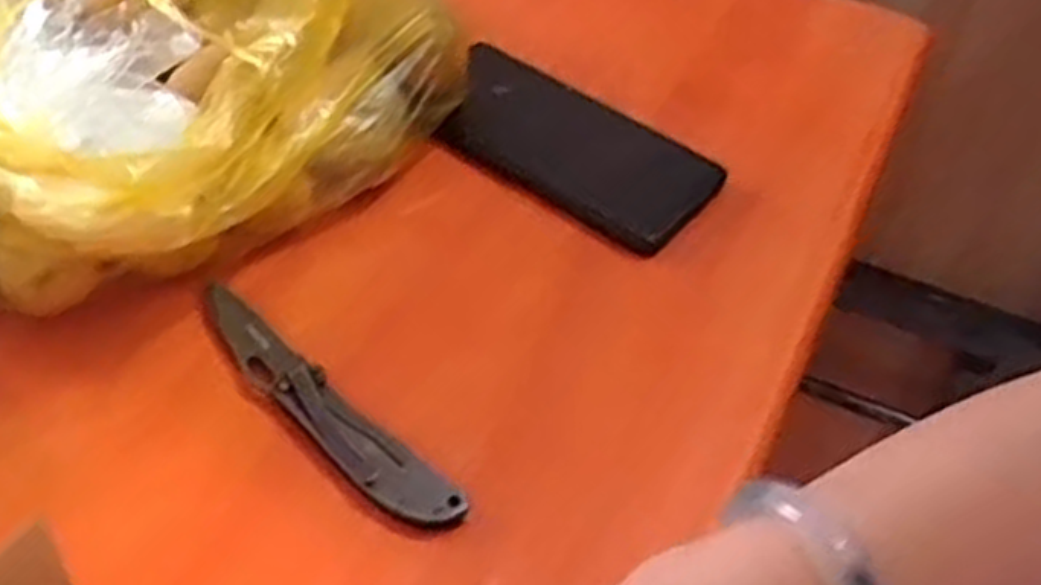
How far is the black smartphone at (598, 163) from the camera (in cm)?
59.2
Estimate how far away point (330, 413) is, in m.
0.454
